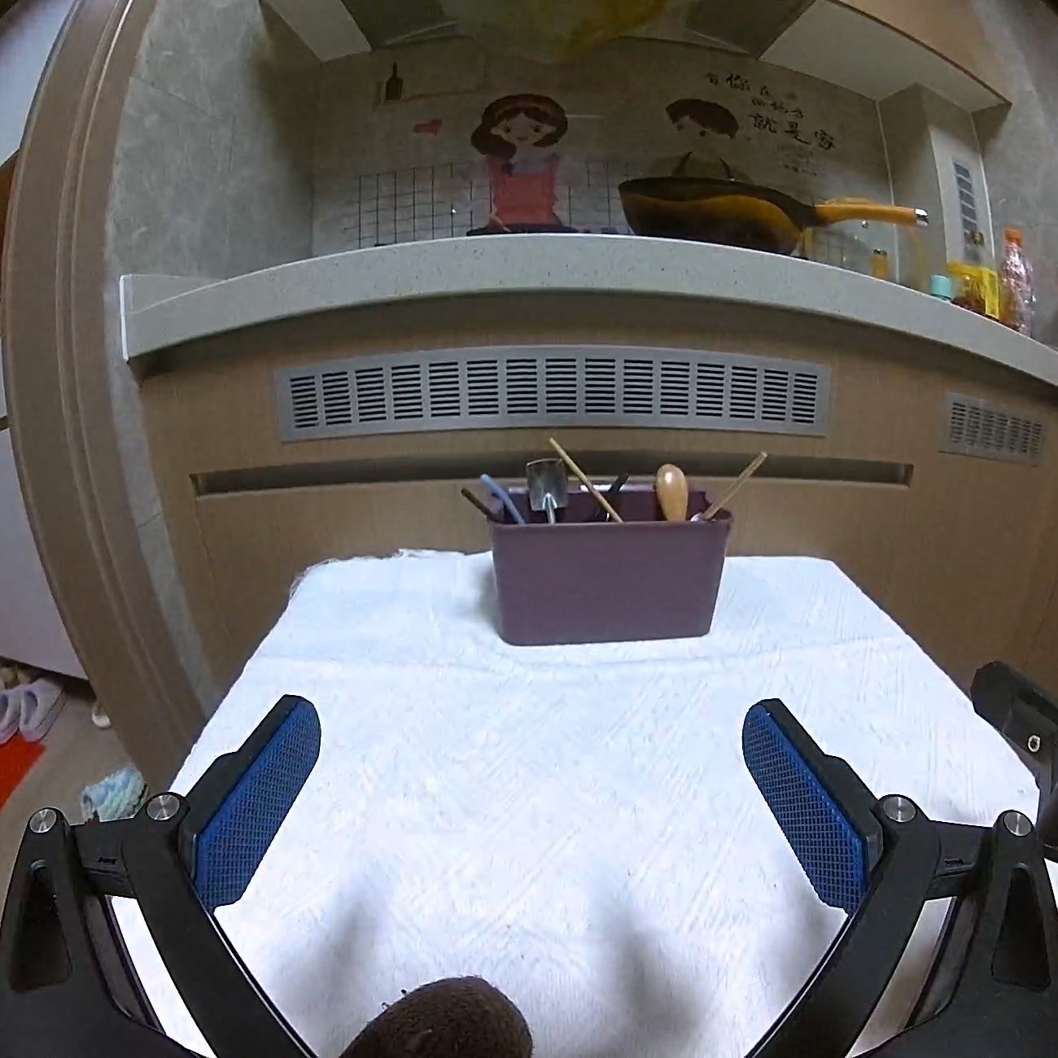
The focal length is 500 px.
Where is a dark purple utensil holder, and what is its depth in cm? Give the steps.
Pixel: (642, 578)
Edges: (494, 568), (723, 561)
Apparent size = sqrt((723 - 494)^2 + (568 - 561)^2) = 229 px
Physical size: about 17.8 cm
Depth = focal length * physical size / apparent size = 500 * 17.8 / 229 = 38.9 cm
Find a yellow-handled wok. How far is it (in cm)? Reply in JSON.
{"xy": [670, 207], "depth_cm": 56.7}
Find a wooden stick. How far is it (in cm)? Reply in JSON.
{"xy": [719, 504], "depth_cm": 39.3}
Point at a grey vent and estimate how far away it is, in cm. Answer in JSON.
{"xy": [538, 383], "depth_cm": 46.3}
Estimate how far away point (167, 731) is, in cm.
50.0
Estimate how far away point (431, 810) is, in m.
0.249
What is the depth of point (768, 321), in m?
0.430
